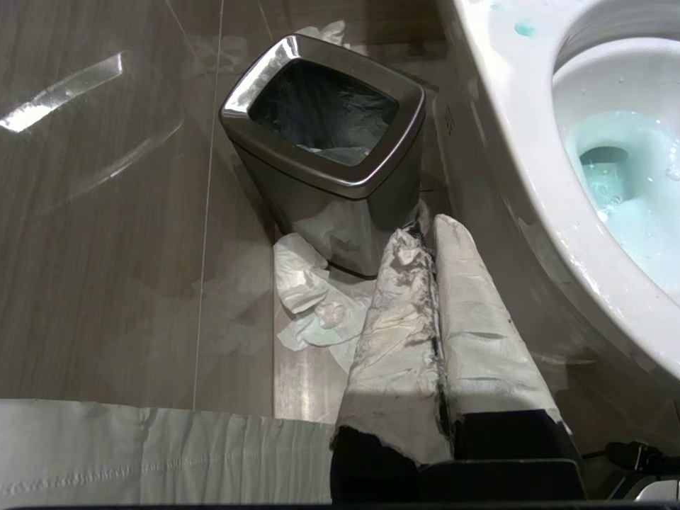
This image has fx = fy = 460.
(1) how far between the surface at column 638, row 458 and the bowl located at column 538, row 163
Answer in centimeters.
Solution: approx. 37.1 cm
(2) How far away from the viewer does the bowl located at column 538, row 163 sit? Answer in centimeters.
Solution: approx. 36.8 cm
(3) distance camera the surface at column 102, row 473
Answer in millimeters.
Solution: approx. 173 mm
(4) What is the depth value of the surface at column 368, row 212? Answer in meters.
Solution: approx. 0.571 m
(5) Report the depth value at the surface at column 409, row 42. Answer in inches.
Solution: approx. 39.9 in
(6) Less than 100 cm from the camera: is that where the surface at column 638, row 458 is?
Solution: yes
